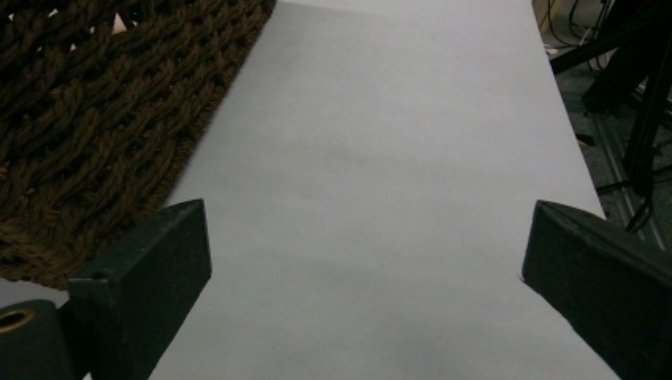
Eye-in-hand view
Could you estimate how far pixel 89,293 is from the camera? 56 millimeters
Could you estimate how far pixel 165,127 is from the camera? 175 millimeters
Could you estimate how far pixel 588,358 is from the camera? 152 millimeters
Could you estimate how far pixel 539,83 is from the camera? 264 millimeters
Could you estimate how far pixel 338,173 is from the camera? 203 millimeters
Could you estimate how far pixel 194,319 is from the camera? 151 millimeters
